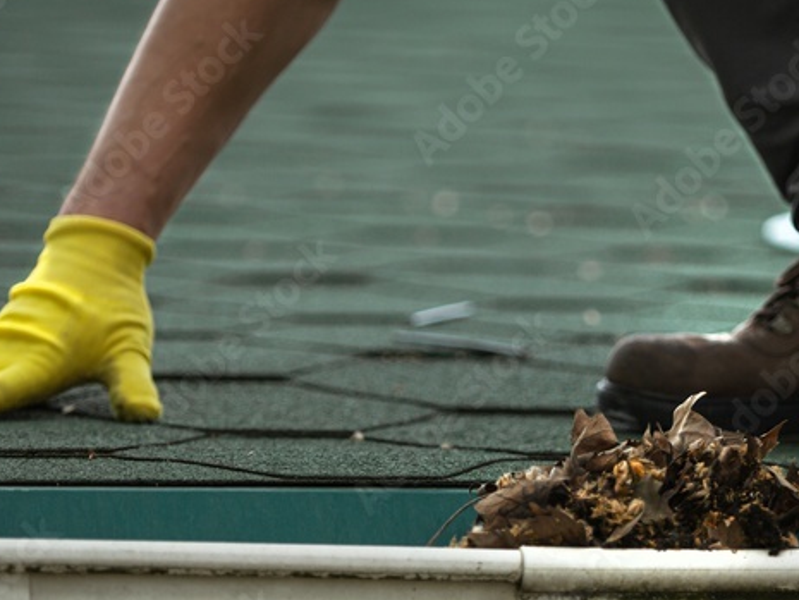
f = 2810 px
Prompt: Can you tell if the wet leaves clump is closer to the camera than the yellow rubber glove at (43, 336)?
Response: Yep.

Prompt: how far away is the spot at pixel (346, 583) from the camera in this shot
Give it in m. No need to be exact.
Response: 1.1

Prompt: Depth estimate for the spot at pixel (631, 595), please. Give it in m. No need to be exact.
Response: 1.1

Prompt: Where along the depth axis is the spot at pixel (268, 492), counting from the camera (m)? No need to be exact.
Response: 1.3

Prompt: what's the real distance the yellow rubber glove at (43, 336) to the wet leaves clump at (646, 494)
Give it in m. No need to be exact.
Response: 0.4

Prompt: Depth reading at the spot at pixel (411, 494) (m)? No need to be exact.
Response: 1.3

